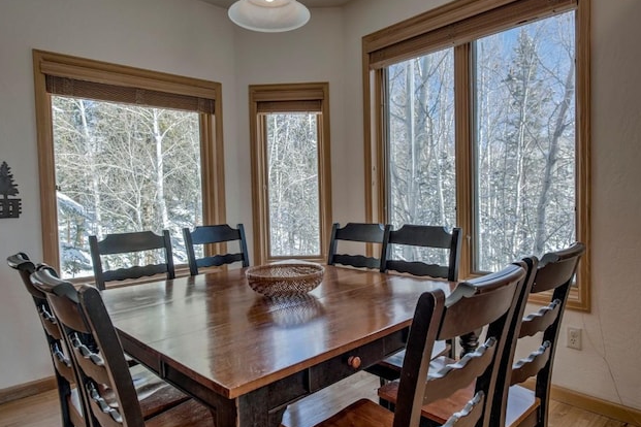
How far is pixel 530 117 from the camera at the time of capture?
241 cm

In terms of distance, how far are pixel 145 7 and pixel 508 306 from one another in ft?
10.4

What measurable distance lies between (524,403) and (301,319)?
0.80 meters

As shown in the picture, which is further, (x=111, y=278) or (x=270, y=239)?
(x=270, y=239)

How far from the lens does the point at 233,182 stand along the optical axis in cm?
348

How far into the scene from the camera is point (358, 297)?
1607 mm

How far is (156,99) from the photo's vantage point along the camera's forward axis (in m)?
3.09

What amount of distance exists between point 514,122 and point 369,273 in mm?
1347

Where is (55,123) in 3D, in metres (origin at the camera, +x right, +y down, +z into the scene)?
(-1.76, -0.60, 2.69)

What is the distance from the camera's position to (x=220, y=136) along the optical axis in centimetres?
341

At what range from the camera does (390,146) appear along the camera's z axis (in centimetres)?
325

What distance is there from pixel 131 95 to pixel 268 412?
106 inches

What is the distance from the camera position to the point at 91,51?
2741 mm

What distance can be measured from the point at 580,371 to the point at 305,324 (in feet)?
5.87

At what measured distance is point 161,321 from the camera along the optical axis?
135 centimetres

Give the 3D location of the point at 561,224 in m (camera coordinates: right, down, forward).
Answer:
(1.37, 0.06, 2.31)

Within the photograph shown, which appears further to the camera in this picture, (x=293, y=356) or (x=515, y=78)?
(x=515, y=78)

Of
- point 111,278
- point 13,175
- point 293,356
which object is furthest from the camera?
point 13,175

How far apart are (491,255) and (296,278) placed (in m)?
1.62

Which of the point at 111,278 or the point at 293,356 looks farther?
the point at 111,278

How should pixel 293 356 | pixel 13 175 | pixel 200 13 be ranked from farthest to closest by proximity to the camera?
pixel 200 13
pixel 13 175
pixel 293 356

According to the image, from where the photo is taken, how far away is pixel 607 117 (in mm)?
2064

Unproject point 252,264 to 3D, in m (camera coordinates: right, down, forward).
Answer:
(-0.59, 0.44, 3.51)
